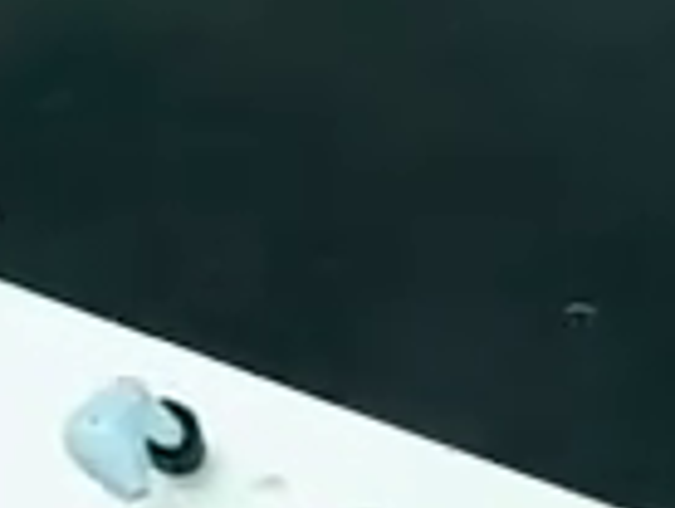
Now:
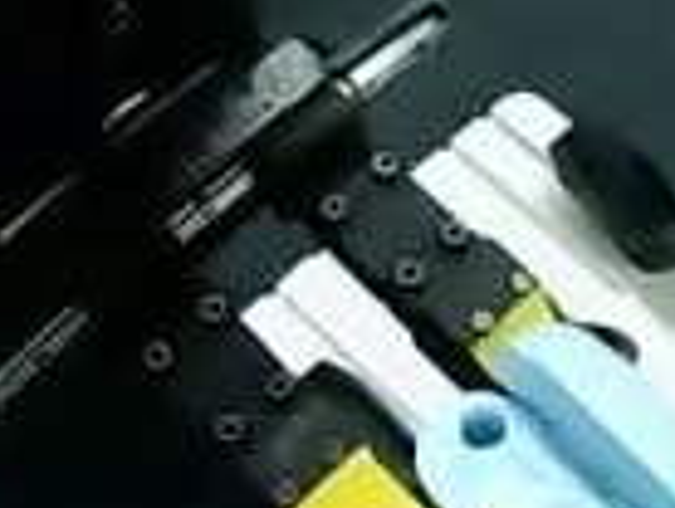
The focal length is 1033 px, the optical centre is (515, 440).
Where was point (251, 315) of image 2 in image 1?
out of view
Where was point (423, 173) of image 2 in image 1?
out of view
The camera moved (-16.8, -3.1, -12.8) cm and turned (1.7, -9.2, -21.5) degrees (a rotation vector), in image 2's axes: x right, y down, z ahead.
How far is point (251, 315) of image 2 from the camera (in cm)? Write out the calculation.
Same point in image 1: out of view, so can't triangulate
Estimated depth ≈ 31.4 cm
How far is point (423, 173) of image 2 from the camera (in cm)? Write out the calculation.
Same point in image 1: out of view, so can't triangulate
Estimated depth ≈ 33.9 cm
